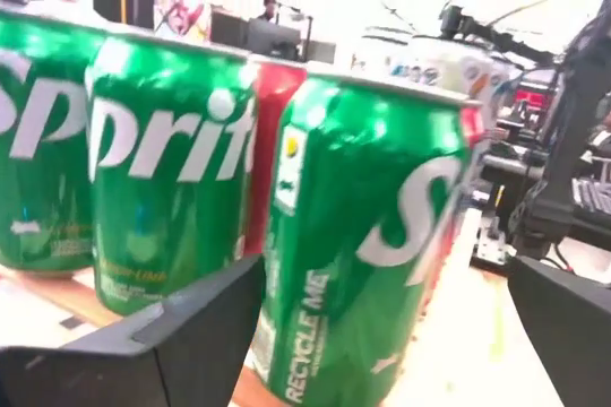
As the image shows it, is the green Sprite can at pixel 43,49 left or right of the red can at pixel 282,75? left
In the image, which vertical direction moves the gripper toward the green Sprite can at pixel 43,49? up
